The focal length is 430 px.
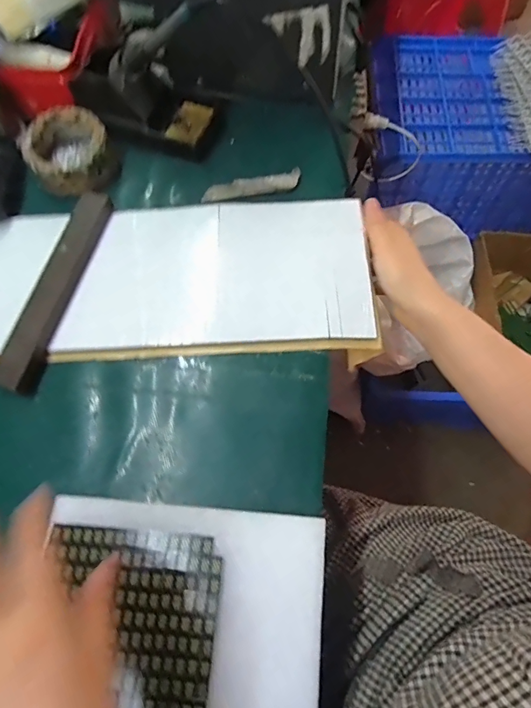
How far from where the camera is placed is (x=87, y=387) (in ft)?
1.23

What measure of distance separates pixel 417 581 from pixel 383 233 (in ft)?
1.03

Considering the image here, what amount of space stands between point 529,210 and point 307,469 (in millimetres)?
980

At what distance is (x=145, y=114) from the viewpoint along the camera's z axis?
45.4 cm

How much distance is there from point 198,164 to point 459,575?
0.48 metres

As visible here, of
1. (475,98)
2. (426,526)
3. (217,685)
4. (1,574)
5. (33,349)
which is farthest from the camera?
(475,98)

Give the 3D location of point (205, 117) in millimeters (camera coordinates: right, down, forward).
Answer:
(-65, -257, 466)

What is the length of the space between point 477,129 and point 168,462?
3.022ft

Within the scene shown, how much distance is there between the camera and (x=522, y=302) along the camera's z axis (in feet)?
3.55

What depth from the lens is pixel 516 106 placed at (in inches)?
33.97

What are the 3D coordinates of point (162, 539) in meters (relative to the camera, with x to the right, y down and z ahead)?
(-0.076, 0.137, 0.319)

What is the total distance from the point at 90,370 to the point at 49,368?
0.04 metres

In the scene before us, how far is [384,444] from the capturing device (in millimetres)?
1033

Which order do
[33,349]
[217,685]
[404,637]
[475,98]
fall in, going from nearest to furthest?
[217,685] → [404,637] → [33,349] → [475,98]

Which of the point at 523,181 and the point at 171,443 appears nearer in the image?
the point at 171,443

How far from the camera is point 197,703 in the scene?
0.916ft

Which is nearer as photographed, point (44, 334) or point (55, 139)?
point (44, 334)

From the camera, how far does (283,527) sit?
325 millimetres

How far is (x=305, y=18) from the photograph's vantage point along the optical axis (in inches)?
16.19

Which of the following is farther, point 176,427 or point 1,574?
point 176,427

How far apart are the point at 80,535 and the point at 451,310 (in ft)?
1.12

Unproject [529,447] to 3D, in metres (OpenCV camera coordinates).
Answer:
(0.208, 0.074, 0.339)

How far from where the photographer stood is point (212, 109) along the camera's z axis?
0.47 m
